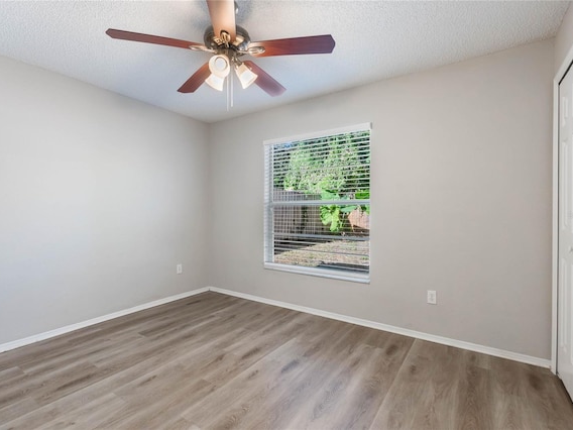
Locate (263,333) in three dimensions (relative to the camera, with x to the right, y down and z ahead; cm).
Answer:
(-22, 113, 275)

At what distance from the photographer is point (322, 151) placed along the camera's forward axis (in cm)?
331

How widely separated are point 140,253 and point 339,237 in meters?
2.35

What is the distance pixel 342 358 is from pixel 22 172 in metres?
3.14

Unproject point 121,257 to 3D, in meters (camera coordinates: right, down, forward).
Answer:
(-1.87, 0.48, 3.22)

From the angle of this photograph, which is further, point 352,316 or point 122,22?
point 352,316

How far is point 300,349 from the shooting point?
244cm

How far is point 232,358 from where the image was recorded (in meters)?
2.27

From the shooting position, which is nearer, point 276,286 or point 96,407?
point 96,407

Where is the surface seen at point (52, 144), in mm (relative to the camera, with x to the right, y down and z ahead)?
(-2186, -656, 2654)

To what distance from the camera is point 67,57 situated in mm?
2394

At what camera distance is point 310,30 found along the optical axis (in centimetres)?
208

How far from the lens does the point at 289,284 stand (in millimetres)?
3507

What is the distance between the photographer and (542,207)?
220cm

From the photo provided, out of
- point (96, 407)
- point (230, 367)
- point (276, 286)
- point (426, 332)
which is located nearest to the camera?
point (96, 407)

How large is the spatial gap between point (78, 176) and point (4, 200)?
1.98ft

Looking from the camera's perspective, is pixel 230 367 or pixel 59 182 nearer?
pixel 230 367

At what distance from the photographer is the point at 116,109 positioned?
124 inches

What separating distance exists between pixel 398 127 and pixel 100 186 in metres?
3.11

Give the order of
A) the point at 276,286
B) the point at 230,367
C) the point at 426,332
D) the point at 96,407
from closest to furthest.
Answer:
the point at 96,407 < the point at 230,367 < the point at 426,332 < the point at 276,286

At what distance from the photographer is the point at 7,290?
239 centimetres

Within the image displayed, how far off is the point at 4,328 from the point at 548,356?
4.32m

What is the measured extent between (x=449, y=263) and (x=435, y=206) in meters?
0.52
